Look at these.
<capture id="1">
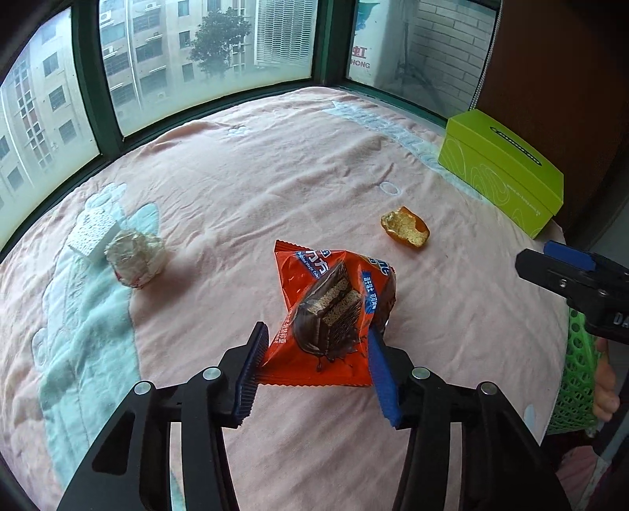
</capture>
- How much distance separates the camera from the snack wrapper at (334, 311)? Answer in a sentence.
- Measured from the camera, the snack wrapper at (334, 311) is 11.1 cm away.
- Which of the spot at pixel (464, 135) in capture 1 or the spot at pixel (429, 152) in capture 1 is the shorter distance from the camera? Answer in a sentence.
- Looking at the spot at pixel (464, 135) in capture 1 and the spot at pixel (429, 152) in capture 1, the camera sits closer to the spot at pixel (464, 135) in capture 1.
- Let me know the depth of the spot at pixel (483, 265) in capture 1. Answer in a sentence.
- The camera is separated from the spot at pixel (483, 265) in capture 1 by 21.8 cm.
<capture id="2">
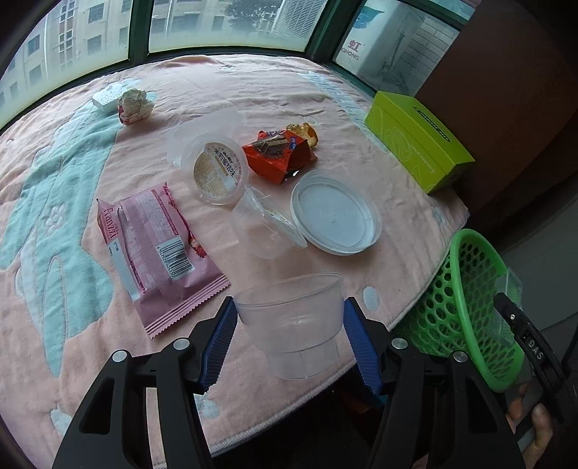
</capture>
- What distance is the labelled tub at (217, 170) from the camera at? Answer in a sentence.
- Relative to the camera, the labelled tub at (217, 170) sits at a depth of 19.7 cm.
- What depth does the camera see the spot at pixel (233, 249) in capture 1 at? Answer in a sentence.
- The depth at the spot at pixel (233, 249) in capture 1 is 20.9 cm.
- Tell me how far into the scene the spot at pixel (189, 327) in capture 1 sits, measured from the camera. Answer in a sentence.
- Along the camera's viewing axis, the spot at pixel (189, 327) in capture 1 is 16.6 cm out.
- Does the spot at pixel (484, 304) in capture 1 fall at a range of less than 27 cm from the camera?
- yep
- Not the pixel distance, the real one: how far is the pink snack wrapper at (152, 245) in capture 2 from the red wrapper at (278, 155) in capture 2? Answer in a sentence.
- The red wrapper at (278, 155) in capture 2 lies at a distance from the pink snack wrapper at (152, 245) in capture 2 of about 15.5 cm.
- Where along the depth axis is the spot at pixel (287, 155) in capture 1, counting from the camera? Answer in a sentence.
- From the lens, the spot at pixel (287, 155) in capture 1 is about 30.5 cm away.
